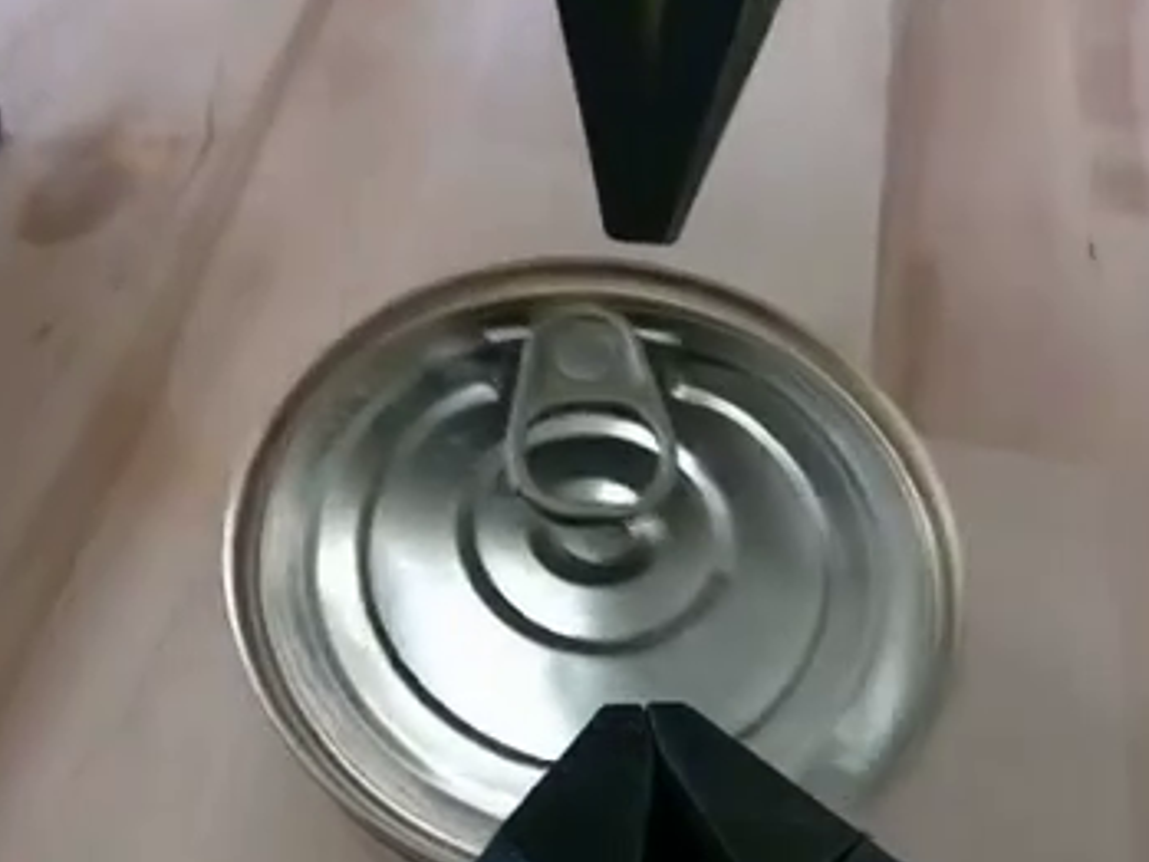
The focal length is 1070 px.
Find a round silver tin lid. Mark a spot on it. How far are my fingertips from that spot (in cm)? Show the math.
Where the fingertips would meet: pixel (655, 758), depth ≈ 11.0 cm
Round silver tin lid: pixel (590, 501), depth ≈ 13.0 cm
Forward = object depth - fingertip depth = 13.0 - 11.0 = 2.0 cm
Right of the fingertips ≈ -0.6 cm
Down from the fingertips ≈ -2.8 cm
Total distance = √(forward² + right² + down²) = √(2.0² + (-0.6)² + (-2.8)²) = 3.5 cm
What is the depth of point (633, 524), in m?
0.13
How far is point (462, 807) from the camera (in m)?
0.12
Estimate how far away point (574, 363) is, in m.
0.14
